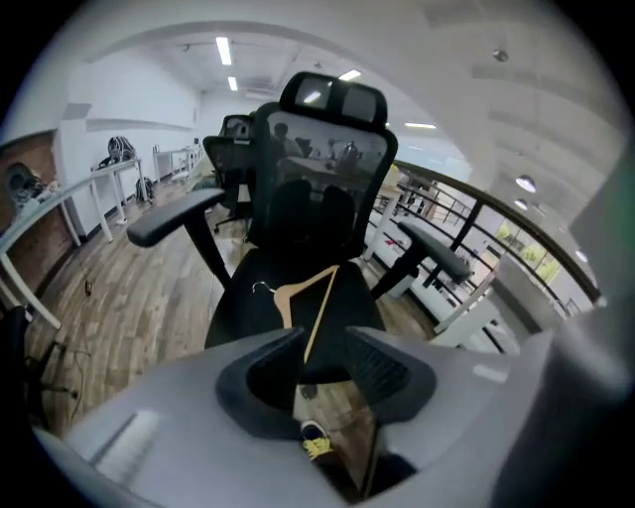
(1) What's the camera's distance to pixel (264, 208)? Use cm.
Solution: 51.4
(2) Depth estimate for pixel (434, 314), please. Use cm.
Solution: 96.2
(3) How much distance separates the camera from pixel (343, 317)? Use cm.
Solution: 41.9
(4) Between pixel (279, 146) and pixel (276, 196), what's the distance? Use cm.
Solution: 17.4
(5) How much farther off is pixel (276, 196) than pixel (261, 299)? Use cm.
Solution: 8.2
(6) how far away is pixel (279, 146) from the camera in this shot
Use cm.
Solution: 42.4
